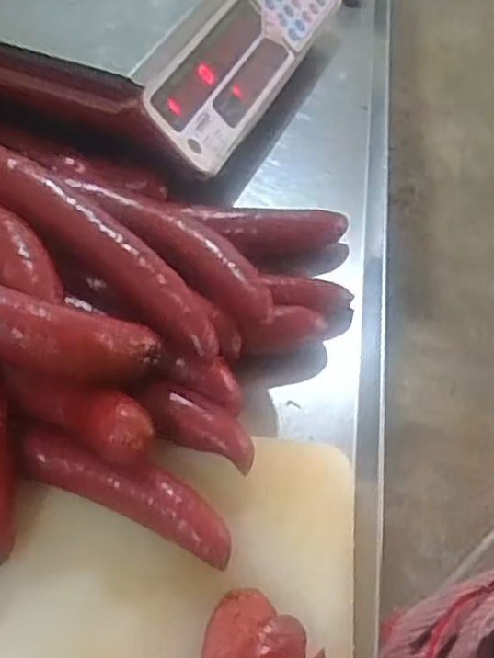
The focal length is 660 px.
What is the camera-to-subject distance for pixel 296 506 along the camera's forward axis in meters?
0.40

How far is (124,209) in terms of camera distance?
0.50m

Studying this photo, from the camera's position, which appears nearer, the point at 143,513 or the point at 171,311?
the point at 143,513

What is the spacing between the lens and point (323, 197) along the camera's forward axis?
0.66 m

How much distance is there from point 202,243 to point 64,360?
0.16m

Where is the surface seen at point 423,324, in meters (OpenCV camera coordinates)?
(0.417, -0.003, 1.610)

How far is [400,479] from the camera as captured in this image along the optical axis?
4.471 feet

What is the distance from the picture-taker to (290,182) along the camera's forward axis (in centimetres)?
65.7

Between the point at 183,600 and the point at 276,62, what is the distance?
1.722 ft

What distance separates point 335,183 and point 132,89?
8.13 inches

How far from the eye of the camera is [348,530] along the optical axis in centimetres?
39.3

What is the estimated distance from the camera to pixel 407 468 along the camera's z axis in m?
1.38

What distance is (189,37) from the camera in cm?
60.7

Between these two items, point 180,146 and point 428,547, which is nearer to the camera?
point 180,146

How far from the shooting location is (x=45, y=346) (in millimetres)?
359

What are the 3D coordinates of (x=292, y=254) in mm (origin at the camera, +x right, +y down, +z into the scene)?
(37, -60, 571)

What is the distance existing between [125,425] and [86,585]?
0.10m

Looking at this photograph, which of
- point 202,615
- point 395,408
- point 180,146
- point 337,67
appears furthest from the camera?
point 395,408

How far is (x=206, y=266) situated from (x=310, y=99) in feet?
1.07

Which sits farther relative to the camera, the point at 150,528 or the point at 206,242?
the point at 206,242

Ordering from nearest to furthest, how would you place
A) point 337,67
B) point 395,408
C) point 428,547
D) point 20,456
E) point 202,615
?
point 202,615, point 20,456, point 337,67, point 428,547, point 395,408

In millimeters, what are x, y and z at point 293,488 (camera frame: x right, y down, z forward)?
(29, 101, 408)
